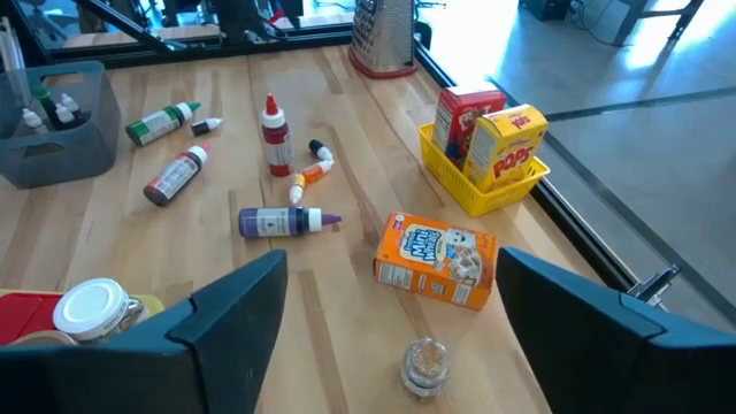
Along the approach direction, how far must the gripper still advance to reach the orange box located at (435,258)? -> Close to 25.0 centimetres.
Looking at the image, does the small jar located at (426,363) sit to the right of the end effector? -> Yes.
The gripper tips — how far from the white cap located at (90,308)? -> roughly 27.3 centimetres
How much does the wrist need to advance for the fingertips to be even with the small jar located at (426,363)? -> Roughly 14.1 centimetres.
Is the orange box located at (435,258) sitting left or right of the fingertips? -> Right, no doubt.
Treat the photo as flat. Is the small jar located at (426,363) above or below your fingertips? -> In the photo, the small jar located at (426,363) is below the fingertips.
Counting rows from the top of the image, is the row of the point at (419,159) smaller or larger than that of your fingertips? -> The row number is smaller for the point at (419,159).
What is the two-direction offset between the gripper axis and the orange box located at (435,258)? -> It's 6.2 centimetres to the right and 13.5 centimetres down in the gripper's frame.
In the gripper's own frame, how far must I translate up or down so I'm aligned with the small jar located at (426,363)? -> In gripper coordinates, the vertical correction needed to align with the small jar located at (426,363) is 17.2 centimetres down.
